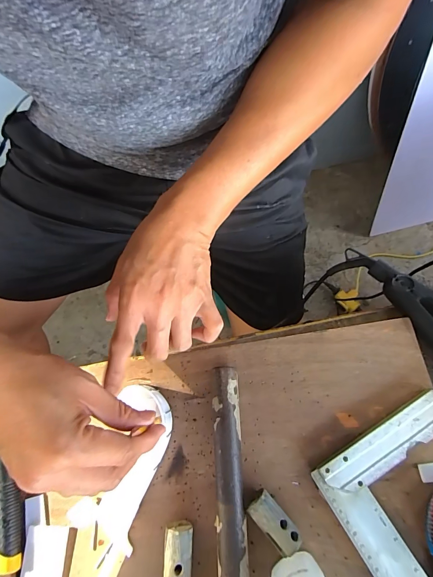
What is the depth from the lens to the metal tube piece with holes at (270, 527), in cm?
29.4
